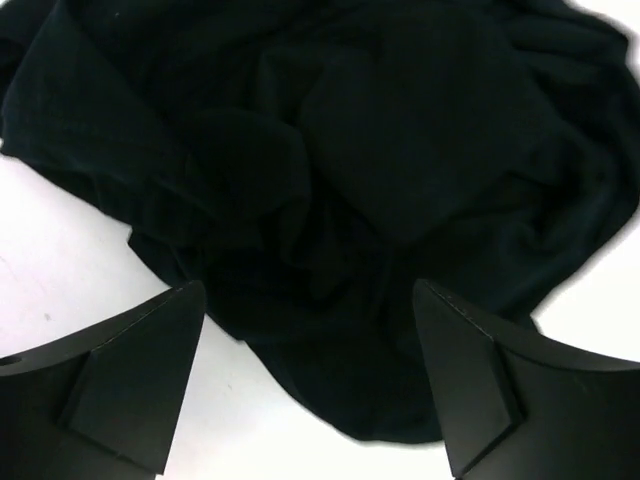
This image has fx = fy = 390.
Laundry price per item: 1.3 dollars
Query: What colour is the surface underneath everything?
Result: The surface is white.
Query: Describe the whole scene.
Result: A crumpled piece of very dark fabric lies on a pale, plain surface. Two dark gripper fingers reach in from the lower left and lower right corners, and the cloth fills most of the view.
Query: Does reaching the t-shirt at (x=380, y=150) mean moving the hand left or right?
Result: Right.
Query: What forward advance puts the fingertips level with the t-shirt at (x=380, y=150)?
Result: About 9.1 cm.
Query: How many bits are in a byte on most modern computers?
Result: Eight bits
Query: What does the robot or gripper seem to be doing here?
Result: Probably handling or folding cloth
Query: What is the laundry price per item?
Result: 1.3 dollars
